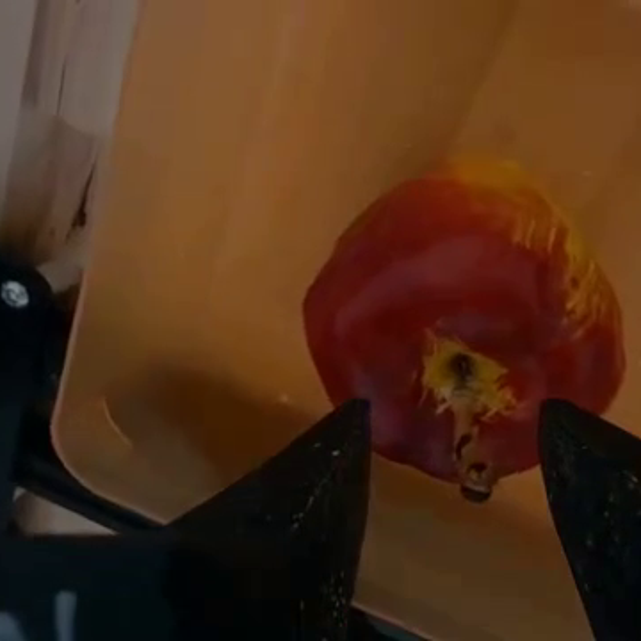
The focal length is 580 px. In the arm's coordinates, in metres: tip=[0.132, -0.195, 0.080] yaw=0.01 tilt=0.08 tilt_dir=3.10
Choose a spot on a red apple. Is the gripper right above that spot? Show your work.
Red apple: at (462, 305)
Spot straight below the gripper: (461, 400)
Error right in the image ≈ -0.001 m
Error up in the image ≈ 0.021 m
Image right, in the arm's axes = (cos(yaw), sin(yaw)) = (cos(0.01), sin(0.01)) = (1.000, 0.010)
Image up, in the arm's axes = (-sin(yaw), cos(yaw)) = (-0.010, 1.000)
Move = error right · image right + error up · image up = -0.001 · (1.000, 0.010) + 0.021 · (-0.010, 1.000) = (-0.001, 0.021) m
New position = tip + move = (0.132, -0.195) + (-0.001, 0.021) = (0.131, -0.174) m
Length of the move = √((-0.001)² + 0.021²) = 0.021 m
Lined up (within 0.02 m)? 0.021 ≥ 0.02, so no
